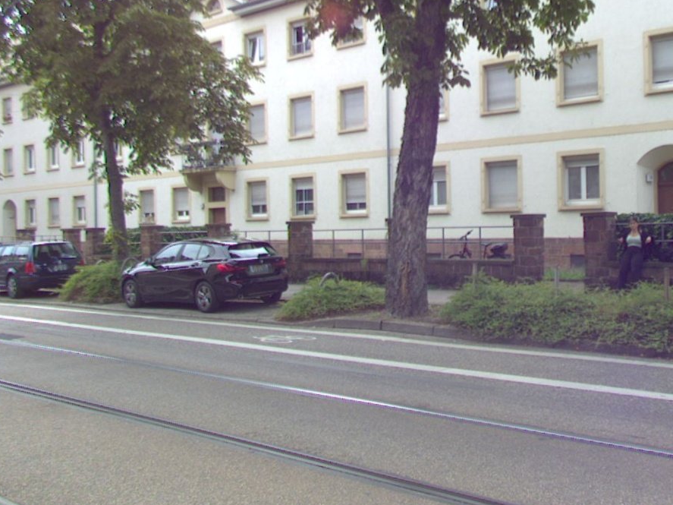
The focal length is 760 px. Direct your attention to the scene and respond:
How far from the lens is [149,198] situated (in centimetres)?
3711

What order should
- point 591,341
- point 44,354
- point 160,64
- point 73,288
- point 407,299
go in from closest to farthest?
point 591,341 → point 44,354 → point 407,299 → point 160,64 → point 73,288

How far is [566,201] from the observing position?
21.5 meters

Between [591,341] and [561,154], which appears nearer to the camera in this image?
[591,341]

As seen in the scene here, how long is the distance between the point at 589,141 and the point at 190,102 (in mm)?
10924

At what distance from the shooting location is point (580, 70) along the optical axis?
21.0 meters

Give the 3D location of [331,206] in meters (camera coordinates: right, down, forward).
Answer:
(-0.11, -1.64, 28.29)

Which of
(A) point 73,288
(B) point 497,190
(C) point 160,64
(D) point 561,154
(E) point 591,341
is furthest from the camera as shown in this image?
(B) point 497,190

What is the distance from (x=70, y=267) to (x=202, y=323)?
921cm

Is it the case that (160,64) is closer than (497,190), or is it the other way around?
(160,64)

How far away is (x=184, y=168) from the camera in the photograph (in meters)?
33.4

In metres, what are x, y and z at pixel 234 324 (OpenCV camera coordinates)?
(-1.68, 1.19, 13.33)

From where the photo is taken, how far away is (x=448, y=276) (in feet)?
55.4

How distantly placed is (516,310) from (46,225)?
3850 cm

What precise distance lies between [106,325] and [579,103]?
46.2ft

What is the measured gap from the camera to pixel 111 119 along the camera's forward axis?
19542 millimetres

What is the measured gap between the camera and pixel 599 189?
816 inches

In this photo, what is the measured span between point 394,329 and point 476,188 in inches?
513

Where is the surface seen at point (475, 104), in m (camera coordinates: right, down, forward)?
(4.41, -4.55, 23.46)

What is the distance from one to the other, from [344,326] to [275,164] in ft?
61.9

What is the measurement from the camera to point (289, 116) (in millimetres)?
29728

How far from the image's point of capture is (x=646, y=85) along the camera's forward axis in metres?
19.4

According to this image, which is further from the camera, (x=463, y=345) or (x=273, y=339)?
(x=273, y=339)
